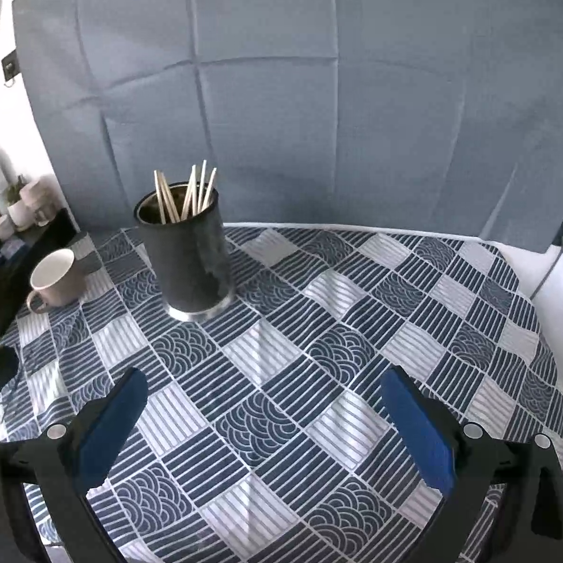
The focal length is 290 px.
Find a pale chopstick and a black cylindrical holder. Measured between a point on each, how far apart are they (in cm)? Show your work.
Pale chopstick: at (157, 186), depth ~ 35.7 cm
Black cylindrical holder: at (186, 252), depth ~ 33.3 cm
Difference in the image plane ~ 10.8 cm
Depth difference = 35.7 - 33.3 = 2.4 cm
Straight-line distance = sqrt(difference in the image plane**2 + depth difference**2) = sqrt(10.8**2 + 2.4**2) = 11.1 cm
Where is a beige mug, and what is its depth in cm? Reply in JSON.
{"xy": [62, 282], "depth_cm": 40.4}
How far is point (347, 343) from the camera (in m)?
0.373
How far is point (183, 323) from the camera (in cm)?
41.2
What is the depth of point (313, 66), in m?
0.324
